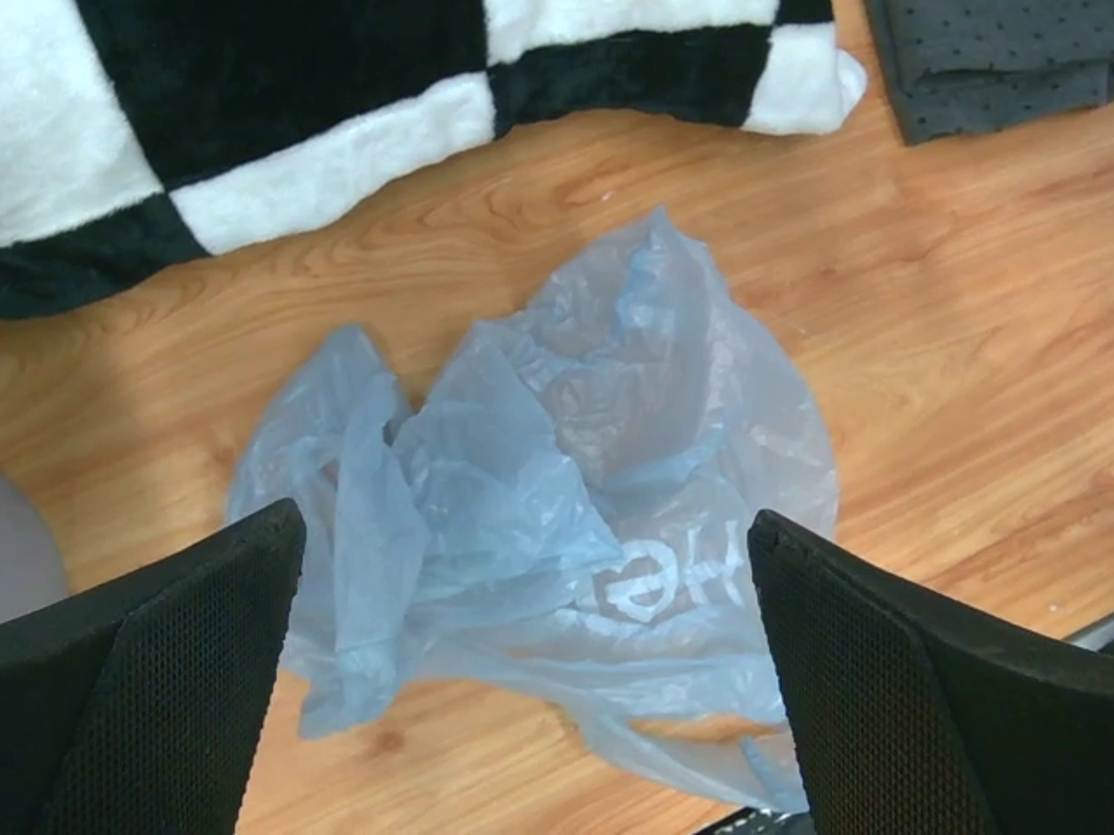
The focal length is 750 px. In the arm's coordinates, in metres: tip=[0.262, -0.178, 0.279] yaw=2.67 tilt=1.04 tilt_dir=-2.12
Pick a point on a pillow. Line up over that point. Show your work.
Pillow: pixel (37, 148)
Where the gripper would land: (476, 534)
Gap right in the picture: about -0.167 m
Gap up in the picture: about 0.135 m
Picture right, in the arm's axes = (cos(yaw), sin(yaw)) = (cos(2.67), sin(2.67)) = (-0.891, 0.454)
Picture up, in the arm's axes = (-sin(yaw), cos(yaw)) = (-0.454, -0.891)
Move = gap right * picture right + gap up * picture up = -0.167 * (-0.891, 0.454) + 0.135 * (-0.454, -0.891) = (0.088, -0.196) m
New position = tip + move = (0.262, -0.178) + (0.088, -0.196) = (0.350, -0.374) m
Length of the move = sqrt(0.088^2 + (-0.196)^2) = 0.215 m
Lined up to begin with (within 0.02 m)? 0.215 >= 0.02, so no
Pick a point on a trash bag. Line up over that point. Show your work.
Trash bag: pixel (530, 512)
Where the gripper would land: (476, 534)
Gap right in the picture: about 0.021 m
Gap up in the picture: about 0.010 m
Picture right, in the arm's axes = (cos(yaw), sin(yaw)) = (cos(2.67), sin(2.67)) = (-0.891, 0.454)
Picture up, in the arm's axes = (-sin(yaw), cos(yaw)) = (-0.454, -0.891)
Move = gap right * picture right + gap up * picture up = 0.021 * (-0.891, 0.454) + 0.010 * (-0.454, -0.891) = (-0.023, 0.001) m
New position = tip + move = (0.262, -0.178) + (-0.023, 0.001) = (0.239, -0.177) m
Length of the move = sqrt((-0.023)^2 + 0.001^2) = 0.023 m
Lined up to begin with (within 0.02 m)? 0.023 >= 0.02, so no
